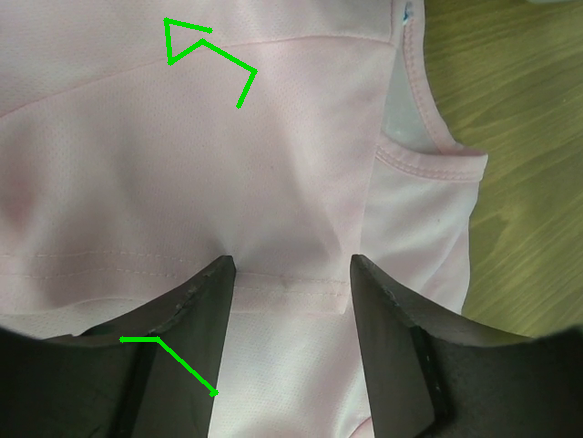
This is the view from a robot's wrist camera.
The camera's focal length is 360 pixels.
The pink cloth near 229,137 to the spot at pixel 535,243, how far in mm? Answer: Straight line: 229 mm.
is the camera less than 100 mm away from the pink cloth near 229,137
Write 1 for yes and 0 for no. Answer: 0
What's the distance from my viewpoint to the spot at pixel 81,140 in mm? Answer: 123 mm or so.
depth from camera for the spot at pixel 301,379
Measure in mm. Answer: Close to 172 mm.
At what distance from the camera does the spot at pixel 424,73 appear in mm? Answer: Maybe 181 mm.
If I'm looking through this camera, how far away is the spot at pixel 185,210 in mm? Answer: That's 141 mm.
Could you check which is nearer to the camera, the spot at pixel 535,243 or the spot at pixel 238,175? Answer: The spot at pixel 238,175 is in front.
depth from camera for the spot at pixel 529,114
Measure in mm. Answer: I'd estimate 228 mm.
